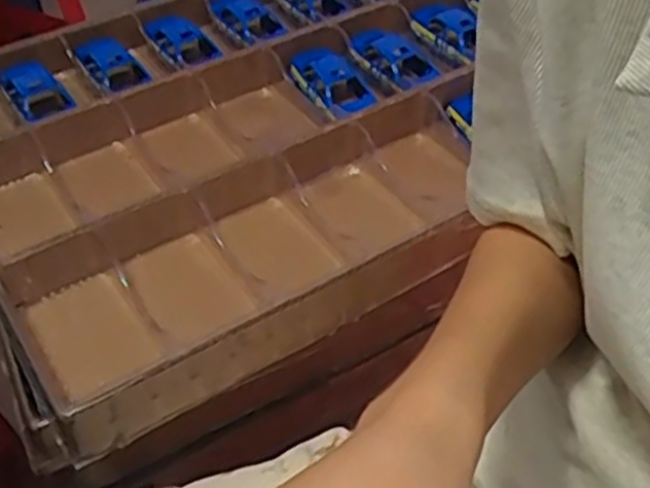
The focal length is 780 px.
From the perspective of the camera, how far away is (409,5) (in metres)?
0.880

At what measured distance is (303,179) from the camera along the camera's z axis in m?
0.695

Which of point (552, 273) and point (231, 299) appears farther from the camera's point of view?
point (231, 299)

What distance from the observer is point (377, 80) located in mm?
810

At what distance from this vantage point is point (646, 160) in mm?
282

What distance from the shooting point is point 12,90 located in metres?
0.784

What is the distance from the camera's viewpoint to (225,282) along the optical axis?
0.684 metres

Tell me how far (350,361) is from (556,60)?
0.429 m

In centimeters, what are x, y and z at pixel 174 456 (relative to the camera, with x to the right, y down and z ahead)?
(-12.3, 17.3, 63.2)

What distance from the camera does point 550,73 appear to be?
0.306 m

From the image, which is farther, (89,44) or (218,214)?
(89,44)

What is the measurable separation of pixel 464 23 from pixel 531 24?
1.841ft

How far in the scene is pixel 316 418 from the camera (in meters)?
0.709

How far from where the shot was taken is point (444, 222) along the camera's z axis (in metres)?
0.607

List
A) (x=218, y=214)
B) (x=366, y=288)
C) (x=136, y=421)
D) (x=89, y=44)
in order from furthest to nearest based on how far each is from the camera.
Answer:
(x=89, y=44) → (x=218, y=214) → (x=366, y=288) → (x=136, y=421)

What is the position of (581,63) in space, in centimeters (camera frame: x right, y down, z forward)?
(10.0, -7.0, 30.0)

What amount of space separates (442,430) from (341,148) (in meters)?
0.496

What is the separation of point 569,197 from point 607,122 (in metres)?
0.054

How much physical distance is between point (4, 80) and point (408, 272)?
465 millimetres

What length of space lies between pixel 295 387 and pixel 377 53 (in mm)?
379

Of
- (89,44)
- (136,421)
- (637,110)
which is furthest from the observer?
(89,44)

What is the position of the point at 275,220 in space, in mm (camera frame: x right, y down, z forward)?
(-44, -20, 683)
